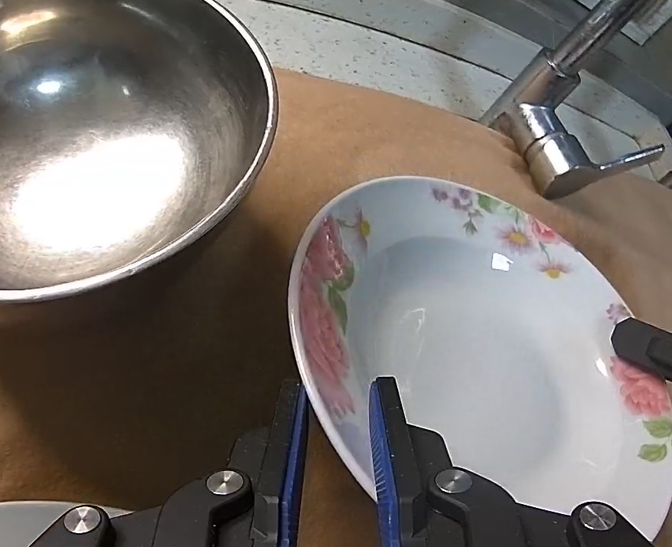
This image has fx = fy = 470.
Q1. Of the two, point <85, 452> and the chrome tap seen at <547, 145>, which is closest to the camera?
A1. point <85, 452>

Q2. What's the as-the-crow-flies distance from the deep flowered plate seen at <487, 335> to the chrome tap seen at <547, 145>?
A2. about 167 mm

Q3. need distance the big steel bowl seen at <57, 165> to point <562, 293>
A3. about 223 mm

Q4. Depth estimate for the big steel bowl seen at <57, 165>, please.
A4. about 152 mm

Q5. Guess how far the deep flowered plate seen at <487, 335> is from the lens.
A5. about 189 mm

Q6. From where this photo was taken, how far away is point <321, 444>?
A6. about 170 mm

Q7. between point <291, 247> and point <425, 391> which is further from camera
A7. point <291, 247>

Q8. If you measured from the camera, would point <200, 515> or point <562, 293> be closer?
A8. point <200, 515>

